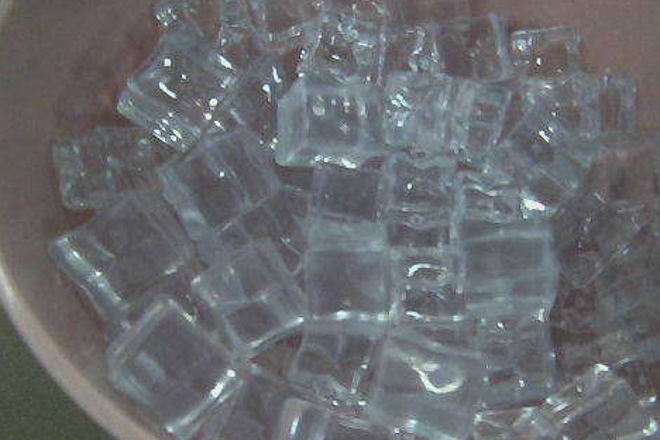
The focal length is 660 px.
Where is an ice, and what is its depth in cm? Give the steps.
Location: (168, 365)
Edges: (129, 330), (212, 408)
Size in pixels = √((212 - 129)² + (408 - 330)²) = 114 px
True size ≈ 2.4 cm
Depth = focal length × true size / size in pixels = 660 × 2.4 / 114 = 13.9 cm
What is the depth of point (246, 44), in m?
0.201
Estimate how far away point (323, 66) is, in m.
0.202
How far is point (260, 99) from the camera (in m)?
0.193
